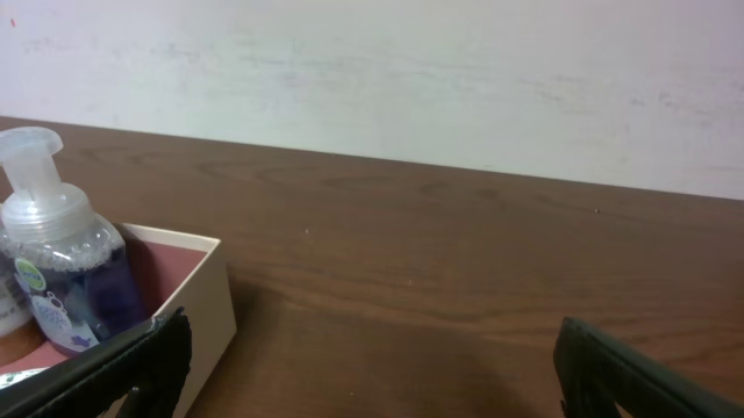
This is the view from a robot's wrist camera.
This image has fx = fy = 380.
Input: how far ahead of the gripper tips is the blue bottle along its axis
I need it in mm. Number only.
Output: 119
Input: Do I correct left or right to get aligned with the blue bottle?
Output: left
